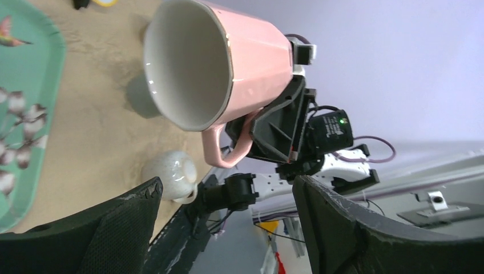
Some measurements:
1. Quick check: fingertips to the faceted pink mug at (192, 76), along the approach axis, how far (centimeters)?
8.8
2. Say whether the arm needs to shift left or right to align with the tray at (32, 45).
left
3. Is the faceted pink mug left or right of the robot hand?
left
